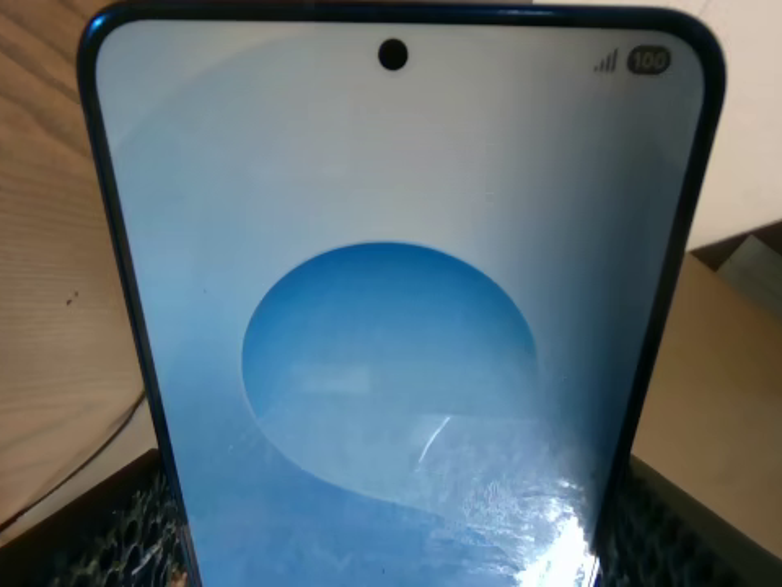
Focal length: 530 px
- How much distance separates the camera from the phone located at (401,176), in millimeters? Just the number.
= 67
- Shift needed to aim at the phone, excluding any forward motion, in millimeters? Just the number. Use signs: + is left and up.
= [-2, 56]
